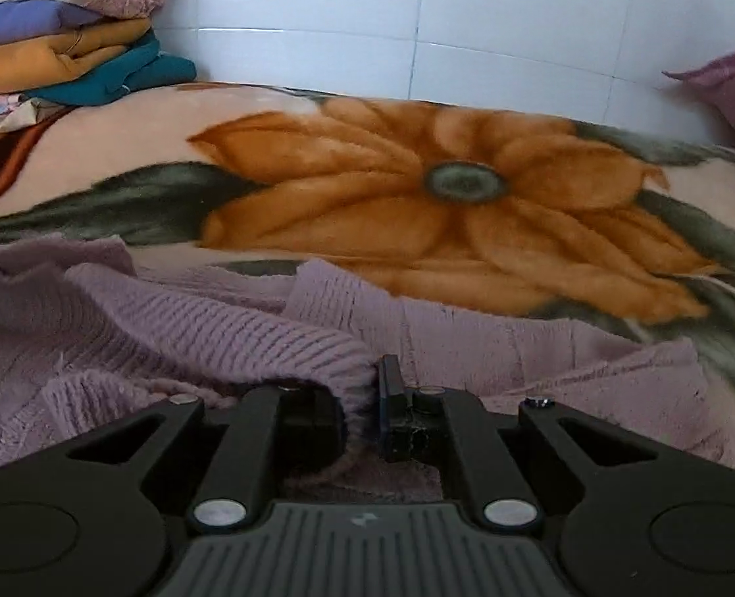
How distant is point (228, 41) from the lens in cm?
63.7

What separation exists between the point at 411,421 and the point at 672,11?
83.5 cm

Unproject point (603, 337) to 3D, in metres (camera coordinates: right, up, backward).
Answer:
(0.106, -0.020, -0.204)

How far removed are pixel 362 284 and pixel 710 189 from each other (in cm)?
48.9

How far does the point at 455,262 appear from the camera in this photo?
1.045 feet

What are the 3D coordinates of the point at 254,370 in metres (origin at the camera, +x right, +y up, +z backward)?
(-0.029, -0.019, -0.126)

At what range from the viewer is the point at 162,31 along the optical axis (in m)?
0.622

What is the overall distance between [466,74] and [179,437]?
0.715 m

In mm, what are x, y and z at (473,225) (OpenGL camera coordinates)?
(84, 57, -382)

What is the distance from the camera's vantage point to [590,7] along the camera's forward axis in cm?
59.4

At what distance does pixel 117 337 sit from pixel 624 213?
435mm

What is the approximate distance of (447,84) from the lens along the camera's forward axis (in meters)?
0.681

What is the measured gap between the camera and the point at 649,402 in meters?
0.163

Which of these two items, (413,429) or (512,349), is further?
(512,349)

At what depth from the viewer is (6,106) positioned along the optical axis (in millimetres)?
419

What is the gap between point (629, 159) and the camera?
490mm

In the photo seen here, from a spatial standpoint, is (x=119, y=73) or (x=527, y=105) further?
(x=527, y=105)

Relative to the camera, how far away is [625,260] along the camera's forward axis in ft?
1.172

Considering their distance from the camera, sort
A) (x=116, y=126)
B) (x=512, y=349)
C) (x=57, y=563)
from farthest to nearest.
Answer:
1. (x=116, y=126)
2. (x=512, y=349)
3. (x=57, y=563)

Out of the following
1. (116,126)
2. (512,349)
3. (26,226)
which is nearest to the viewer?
(512,349)

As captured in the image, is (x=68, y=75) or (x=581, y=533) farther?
(x=68, y=75)

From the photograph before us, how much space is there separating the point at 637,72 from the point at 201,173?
2.244 ft

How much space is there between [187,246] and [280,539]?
26.7cm
